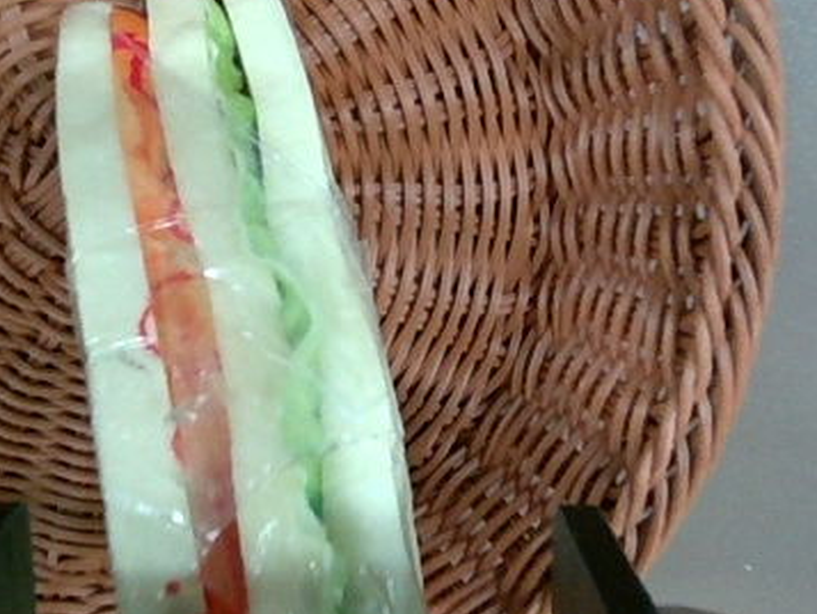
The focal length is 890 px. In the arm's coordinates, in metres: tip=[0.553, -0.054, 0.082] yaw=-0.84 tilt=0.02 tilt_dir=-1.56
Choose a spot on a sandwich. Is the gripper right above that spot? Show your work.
Sandwich: at (234, 404)
Spot straight below the gripper: (299, 518)
Gap right in the image ~ -0.009 m
Gap up in the image ~ 0.029 m
Image right, in the arm's axes = (cos(yaw), sin(yaw)) = (cos(-0.84), sin(-0.84)) = (0.667, -0.745)
Image up, in the arm's axes = (-sin(yaw), cos(yaw)) = (0.745, 0.667)
Move = gap right * image right + gap up * image up = -0.009 * (0.667, -0.745) + 0.029 * (0.745, 0.667) = (0.016, 0.026) m
New position = tip + move = (0.553, -0.054) + (0.016, 0.026) = (0.569, -0.028) m
Distance to move = sqrt(0.016**2 + 0.026**2) = 0.031 m
Lined up (within 0.02 m)? 0.031 >= 0.02, so no
